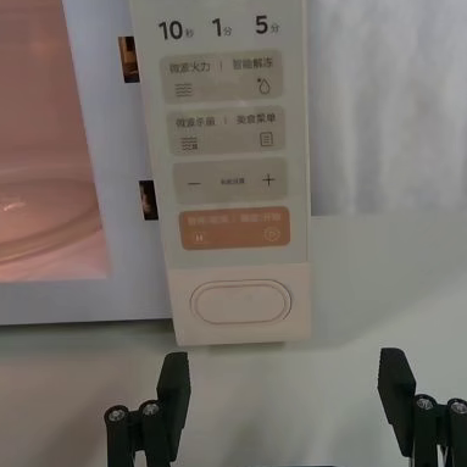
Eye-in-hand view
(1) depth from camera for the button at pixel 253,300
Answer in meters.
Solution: 0.271
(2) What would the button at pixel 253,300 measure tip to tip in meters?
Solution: 0.056
